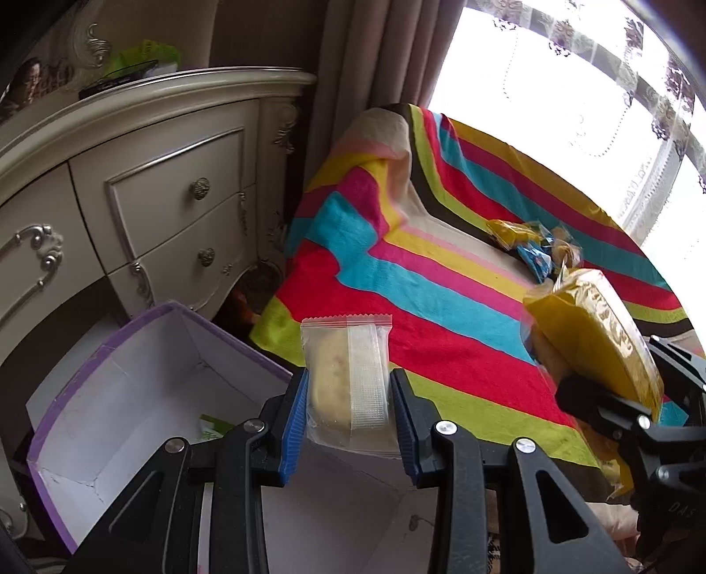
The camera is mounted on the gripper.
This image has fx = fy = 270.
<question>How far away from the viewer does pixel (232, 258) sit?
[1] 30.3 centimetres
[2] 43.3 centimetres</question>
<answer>2</answer>
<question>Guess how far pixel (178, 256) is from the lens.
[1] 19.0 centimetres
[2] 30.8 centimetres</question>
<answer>2</answer>
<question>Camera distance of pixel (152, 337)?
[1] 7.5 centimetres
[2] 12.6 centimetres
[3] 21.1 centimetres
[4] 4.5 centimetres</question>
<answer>3</answer>
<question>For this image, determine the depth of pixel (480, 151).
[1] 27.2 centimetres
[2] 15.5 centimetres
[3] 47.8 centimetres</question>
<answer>3</answer>
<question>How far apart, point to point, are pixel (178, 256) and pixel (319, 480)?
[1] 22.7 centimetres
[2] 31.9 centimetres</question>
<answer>2</answer>
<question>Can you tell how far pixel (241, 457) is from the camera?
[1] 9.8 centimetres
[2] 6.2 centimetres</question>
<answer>2</answer>
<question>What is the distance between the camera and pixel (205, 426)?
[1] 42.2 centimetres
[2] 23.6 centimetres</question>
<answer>2</answer>
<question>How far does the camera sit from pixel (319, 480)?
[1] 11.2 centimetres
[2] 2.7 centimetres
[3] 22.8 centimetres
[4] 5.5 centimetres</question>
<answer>3</answer>
